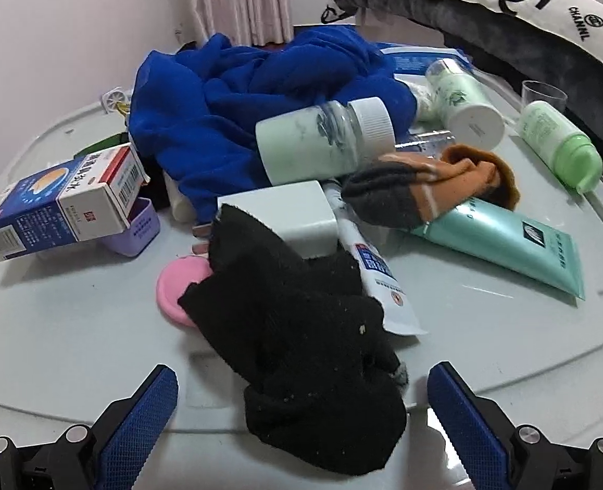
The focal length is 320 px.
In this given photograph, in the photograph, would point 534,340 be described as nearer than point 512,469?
No

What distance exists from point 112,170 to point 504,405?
0.212 m

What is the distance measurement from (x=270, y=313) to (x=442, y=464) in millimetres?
89

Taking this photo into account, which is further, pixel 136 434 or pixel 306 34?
pixel 306 34

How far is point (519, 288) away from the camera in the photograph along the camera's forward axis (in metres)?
0.141

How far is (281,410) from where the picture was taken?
0.282ft

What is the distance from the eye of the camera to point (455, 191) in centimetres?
13.9

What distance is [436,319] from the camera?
0.131 m

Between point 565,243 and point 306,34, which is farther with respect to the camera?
point 306,34

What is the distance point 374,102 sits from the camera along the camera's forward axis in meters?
0.156

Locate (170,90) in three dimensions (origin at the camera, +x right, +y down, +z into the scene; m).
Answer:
(-0.075, -0.091, 0.159)

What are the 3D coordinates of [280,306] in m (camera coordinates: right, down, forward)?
(-0.006, 0.017, 0.090)

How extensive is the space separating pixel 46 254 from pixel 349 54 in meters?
0.224

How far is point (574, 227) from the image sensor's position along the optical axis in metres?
0.172

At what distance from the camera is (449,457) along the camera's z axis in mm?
93

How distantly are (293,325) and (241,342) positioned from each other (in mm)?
19

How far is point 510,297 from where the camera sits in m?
0.138

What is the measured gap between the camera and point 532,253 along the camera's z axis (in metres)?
0.130

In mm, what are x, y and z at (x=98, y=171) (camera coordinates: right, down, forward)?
(-103, -40, 138)

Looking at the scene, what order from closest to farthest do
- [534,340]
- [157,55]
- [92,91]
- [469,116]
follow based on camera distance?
[534,340] < [157,55] < [469,116] < [92,91]

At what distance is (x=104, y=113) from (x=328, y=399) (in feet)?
1.145

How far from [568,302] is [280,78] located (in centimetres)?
20.9

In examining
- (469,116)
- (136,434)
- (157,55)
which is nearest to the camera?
(136,434)
